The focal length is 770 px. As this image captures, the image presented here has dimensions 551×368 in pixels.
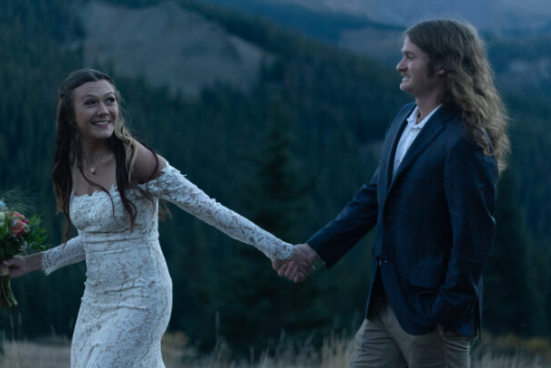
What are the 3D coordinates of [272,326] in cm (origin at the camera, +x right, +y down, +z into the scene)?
(-9, 470, 2553)

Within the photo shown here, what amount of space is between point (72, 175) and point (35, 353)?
14.6m

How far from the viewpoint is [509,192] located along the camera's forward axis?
34726 millimetres

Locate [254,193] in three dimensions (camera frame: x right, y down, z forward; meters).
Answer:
(-0.72, 0.32, 26.37)

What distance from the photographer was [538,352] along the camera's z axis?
122 ft

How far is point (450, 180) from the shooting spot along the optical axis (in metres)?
3.20

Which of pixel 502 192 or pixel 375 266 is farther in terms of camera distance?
pixel 502 192

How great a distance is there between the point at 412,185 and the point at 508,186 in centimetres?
3318

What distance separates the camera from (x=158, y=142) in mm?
71852

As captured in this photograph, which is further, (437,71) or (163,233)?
(163,233)

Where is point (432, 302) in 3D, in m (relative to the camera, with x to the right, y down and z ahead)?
(0.66, 0.50, 3.28)

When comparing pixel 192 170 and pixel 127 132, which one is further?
pixel 192 170

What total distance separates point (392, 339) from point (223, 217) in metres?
1.10

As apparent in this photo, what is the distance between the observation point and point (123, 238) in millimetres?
3790

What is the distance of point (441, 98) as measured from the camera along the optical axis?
345 cm

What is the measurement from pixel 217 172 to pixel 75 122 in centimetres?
6453

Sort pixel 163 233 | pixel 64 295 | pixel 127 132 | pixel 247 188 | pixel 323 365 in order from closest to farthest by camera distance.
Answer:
1. pixel 127 132
2. pixel 323 365
3. pixel 247 188
4. pixel 64 295
5. pixel 163 233

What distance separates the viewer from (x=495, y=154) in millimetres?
3350

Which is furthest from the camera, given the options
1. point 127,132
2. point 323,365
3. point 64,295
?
point 64,295

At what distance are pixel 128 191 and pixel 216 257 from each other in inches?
1676

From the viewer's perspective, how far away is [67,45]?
73.6m

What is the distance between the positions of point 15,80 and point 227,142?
33223 mm

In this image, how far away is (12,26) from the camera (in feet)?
168
